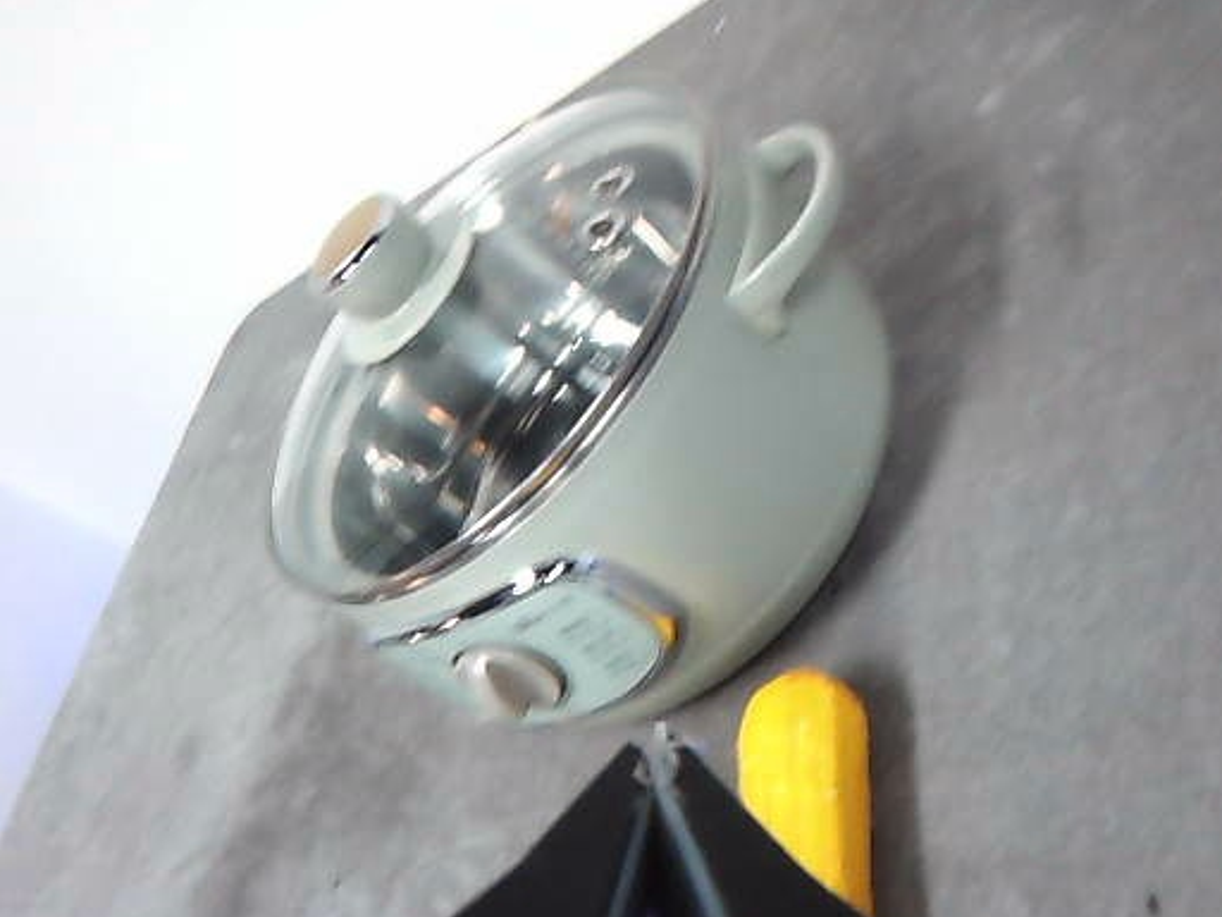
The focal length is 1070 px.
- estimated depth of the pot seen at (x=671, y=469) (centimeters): 34.7
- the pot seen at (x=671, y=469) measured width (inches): 9.7
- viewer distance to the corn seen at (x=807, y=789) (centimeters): 33.9
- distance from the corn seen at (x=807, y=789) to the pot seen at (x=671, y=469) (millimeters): 111
